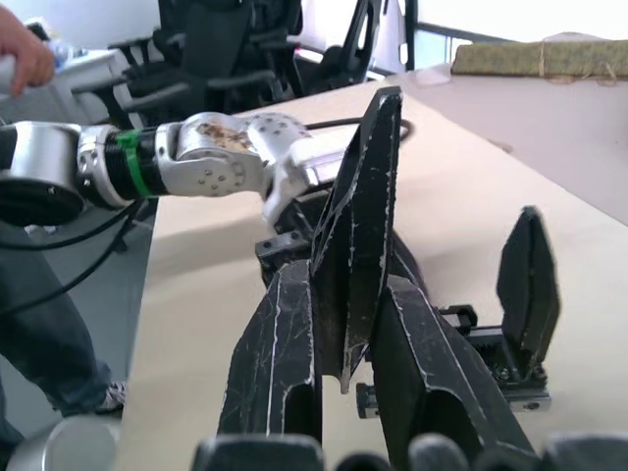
Query: Tell me how far into the scene the point at (x=29, y=130) sits, measured from the camera. Measure in m. No need to be exact.
Result: Roughly 0.28m
Query: Could you estimate how far the point at (x=522, y=87) is from the camera (m)? No need to be exact.
Result: Roughly 0.57m
Query: Is the point at (x=90, y=172) less than 0.55m out from the lens? Answer yes or no.
Result: Yes
Query: Quick one: depth of the point at (x=117, y=181) (m)? No need to be exact.
Result: Roughly 0.30m
Query: Which is more close to camera, the point at (x=290, y=328) or the point at (x=282, y=232)?
Result: The point at (x=290, y=328)
